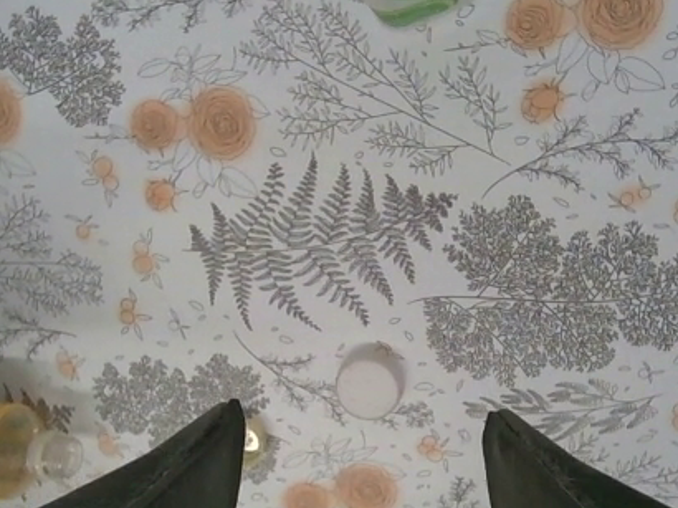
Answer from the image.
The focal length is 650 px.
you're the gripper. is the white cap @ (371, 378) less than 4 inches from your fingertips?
no
